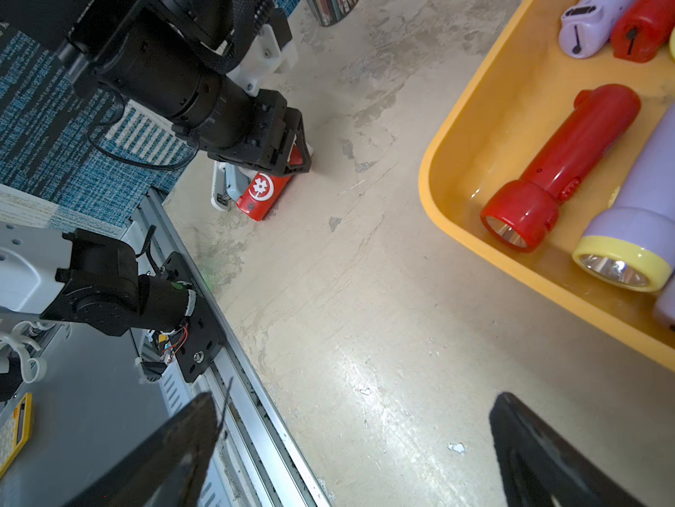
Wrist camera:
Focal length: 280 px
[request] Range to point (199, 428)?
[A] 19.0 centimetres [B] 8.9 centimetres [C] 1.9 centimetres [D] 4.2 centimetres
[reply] [B] 8.9 centimetres
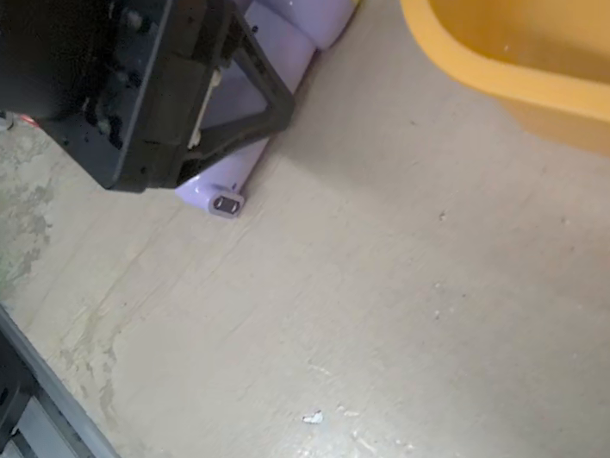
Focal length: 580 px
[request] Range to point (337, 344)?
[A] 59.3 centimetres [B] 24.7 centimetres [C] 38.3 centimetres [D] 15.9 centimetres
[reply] [B] 24.7 centimetres
